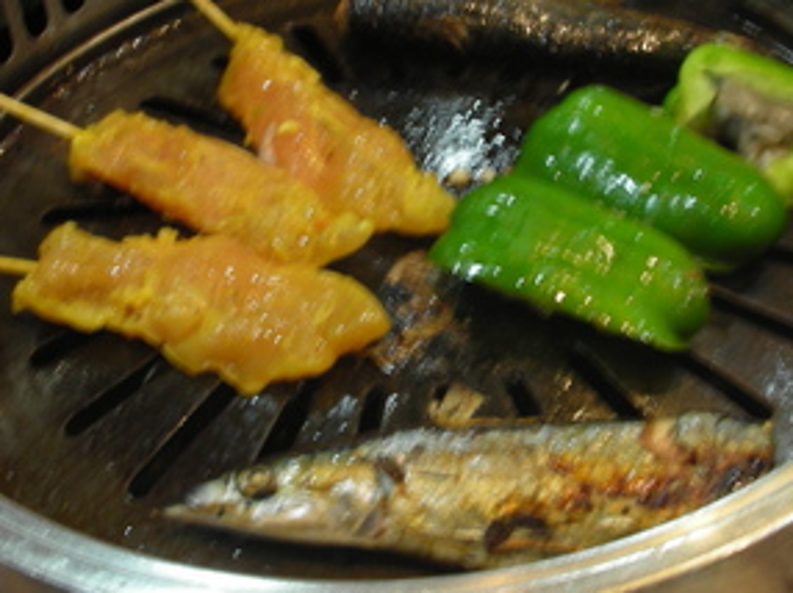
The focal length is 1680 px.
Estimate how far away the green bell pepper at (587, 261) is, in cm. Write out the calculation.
Edges: (453, 210), (709, 312)
Physical span ≈ 7.9 cm
Span in pixels = √((709 − 453)² + (312 − 210)²) = 276 px
Distance from the camera = focal length × physical span ÷ span in pixels = 1680 × 7.9 ÷ 276 = 48.1 cm
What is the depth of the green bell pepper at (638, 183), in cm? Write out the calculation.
Edges: (538, 119), (780, 236)
Physical span ≈ 8.0 cm
Span in pixels = √((780 − 538)² + (236 − 119)²) = 269 px
Distance from the camera = focal length × physical span ÷ span in pixels = 1680 × 8.0 ÷ 269 = 50.0 cm
